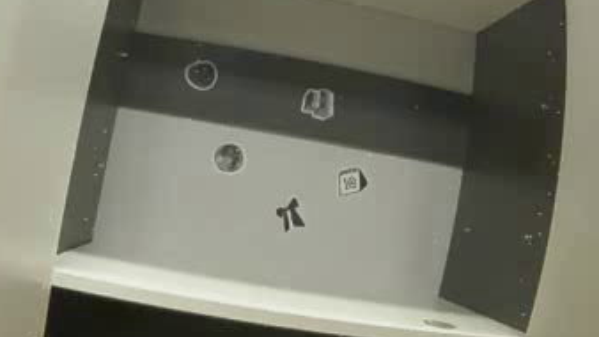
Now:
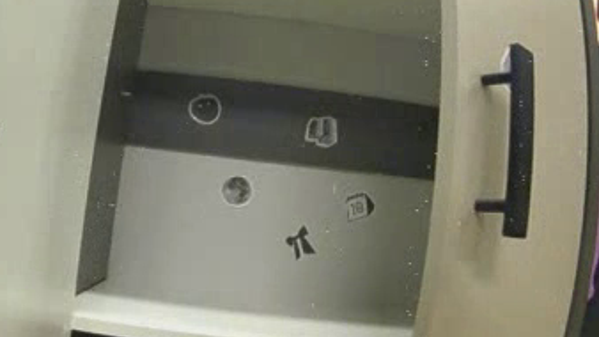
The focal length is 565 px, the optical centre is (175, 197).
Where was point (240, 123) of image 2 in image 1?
[236, 91]
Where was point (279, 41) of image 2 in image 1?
[280, 12]
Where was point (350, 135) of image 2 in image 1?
[346, 110]
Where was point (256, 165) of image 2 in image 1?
[249, 134]
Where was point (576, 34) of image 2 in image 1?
moved
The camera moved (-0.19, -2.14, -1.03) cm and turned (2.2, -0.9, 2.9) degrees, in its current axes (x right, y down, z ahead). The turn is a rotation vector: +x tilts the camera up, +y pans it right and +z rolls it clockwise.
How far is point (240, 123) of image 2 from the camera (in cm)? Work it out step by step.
Match in image 1: (236, 91)
Lens distortion: too large to triangulate
Estimated depth: about 73.6 cm
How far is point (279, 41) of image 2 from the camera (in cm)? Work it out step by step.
Match in image 1: (280, 12)
Lens distortion: too large to triangulate
Estimated depth: about 73.8 cm
